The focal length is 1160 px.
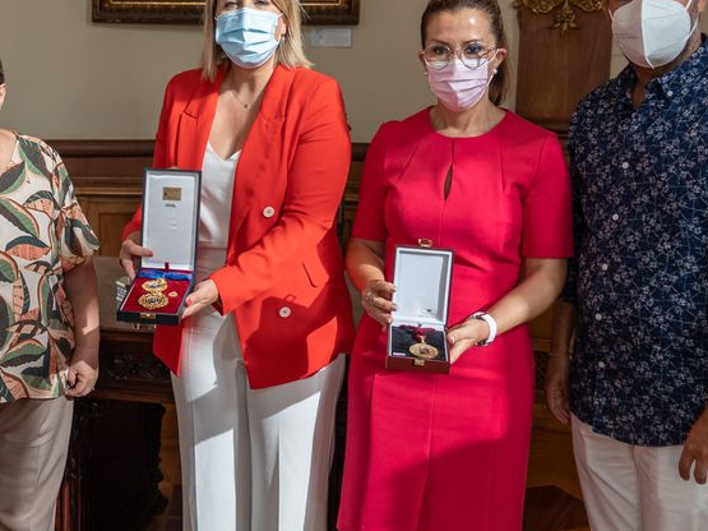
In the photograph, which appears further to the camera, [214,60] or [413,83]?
[413,83]

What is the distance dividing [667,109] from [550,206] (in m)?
0.28

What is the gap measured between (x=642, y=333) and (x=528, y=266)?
10.2 inches

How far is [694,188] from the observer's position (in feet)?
7.13

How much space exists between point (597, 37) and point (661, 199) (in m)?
3.03

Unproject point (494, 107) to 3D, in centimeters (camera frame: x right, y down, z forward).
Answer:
(28, -32, 241)

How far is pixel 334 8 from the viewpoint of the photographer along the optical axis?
5269mm

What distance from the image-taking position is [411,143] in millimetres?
2409

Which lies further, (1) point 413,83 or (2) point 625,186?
(1) point 413,83

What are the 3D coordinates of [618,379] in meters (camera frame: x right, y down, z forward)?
(0.50, 0.22, 2.30)

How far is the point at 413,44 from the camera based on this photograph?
5.39m

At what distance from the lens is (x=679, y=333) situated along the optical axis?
2.23m

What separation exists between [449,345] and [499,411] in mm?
216

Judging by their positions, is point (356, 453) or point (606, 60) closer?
point (356, 453)

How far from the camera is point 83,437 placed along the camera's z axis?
3027mm

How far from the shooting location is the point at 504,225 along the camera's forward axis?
7.63ft

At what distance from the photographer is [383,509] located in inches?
95.6

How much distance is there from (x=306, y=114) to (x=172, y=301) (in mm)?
485

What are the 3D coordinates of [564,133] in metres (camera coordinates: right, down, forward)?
(0.89, -0.57, 5.13)

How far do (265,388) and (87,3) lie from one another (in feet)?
11.0

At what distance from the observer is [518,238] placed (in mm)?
2358
